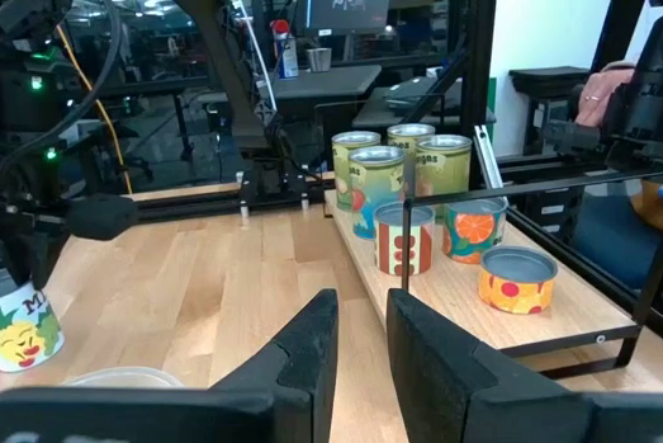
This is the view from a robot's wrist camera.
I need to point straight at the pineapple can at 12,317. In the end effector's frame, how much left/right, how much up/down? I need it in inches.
Shift 11.9 in left and 5.9 in down.
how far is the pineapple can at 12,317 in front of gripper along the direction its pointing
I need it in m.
Roughly 0.235 m.
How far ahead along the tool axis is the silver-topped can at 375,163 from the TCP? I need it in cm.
35.9 cm forward.
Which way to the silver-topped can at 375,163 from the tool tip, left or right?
Right!
